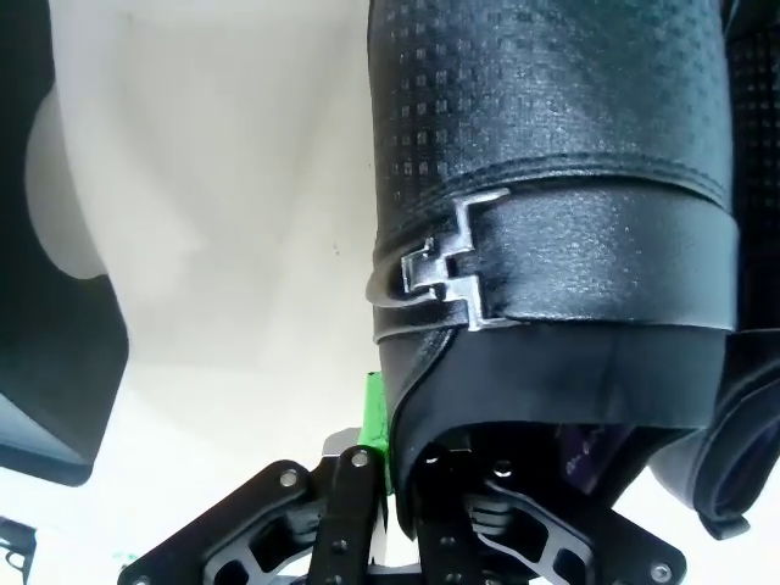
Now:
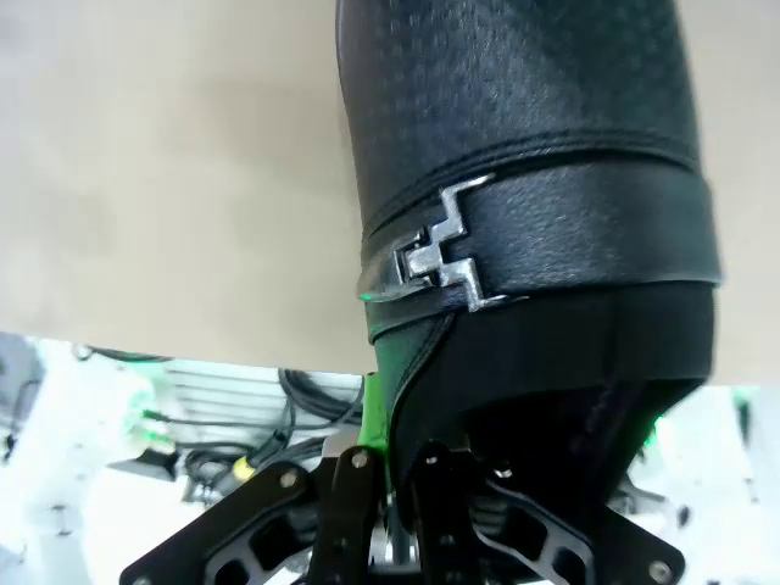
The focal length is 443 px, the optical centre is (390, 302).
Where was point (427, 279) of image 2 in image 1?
moved
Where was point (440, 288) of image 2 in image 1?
moved
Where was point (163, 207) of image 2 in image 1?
[123, 515]
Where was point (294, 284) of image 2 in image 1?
hidden
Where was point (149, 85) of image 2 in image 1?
[99, 480]
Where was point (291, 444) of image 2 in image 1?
hidden
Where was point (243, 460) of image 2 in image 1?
hidden
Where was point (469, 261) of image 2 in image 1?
moved
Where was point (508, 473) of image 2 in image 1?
on the gripper
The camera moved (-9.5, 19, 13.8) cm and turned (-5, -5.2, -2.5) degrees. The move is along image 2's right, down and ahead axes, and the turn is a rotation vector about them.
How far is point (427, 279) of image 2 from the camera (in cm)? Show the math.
Match in image 1: it moved, so can't triangulate
Depth by eye: about 8.2 cm
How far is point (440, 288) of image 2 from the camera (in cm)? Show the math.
Match in image 1: it moved, so can't triangulate
Depth by eye: about 8.1 cm
